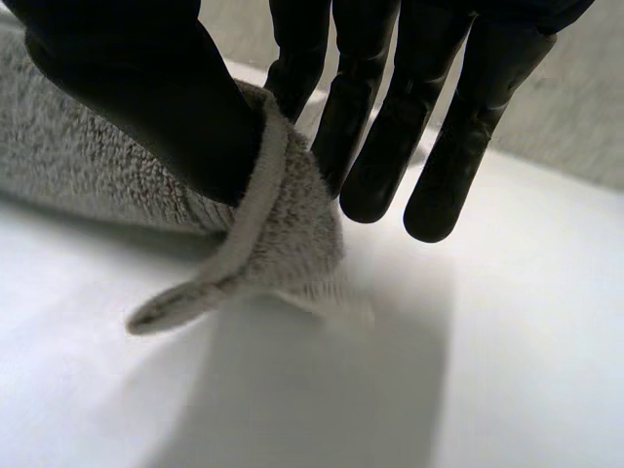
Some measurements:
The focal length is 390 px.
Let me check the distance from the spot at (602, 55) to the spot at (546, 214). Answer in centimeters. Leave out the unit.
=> 24.6
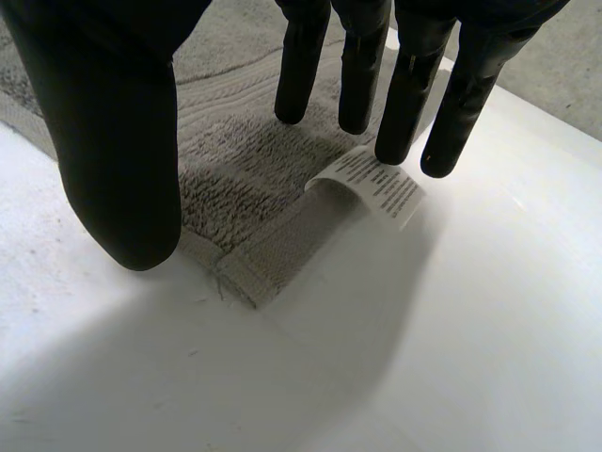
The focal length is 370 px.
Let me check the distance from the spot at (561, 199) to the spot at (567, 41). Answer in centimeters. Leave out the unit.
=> 24.8
